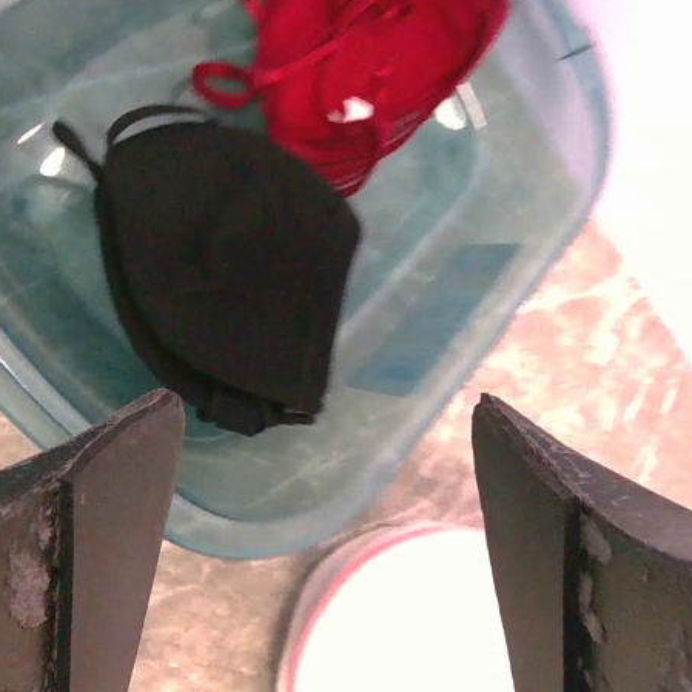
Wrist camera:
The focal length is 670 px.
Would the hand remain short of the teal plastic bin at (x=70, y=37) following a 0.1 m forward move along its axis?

yes

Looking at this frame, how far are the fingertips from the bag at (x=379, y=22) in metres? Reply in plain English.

Around 0.28 m, I'd say.

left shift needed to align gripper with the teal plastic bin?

yes

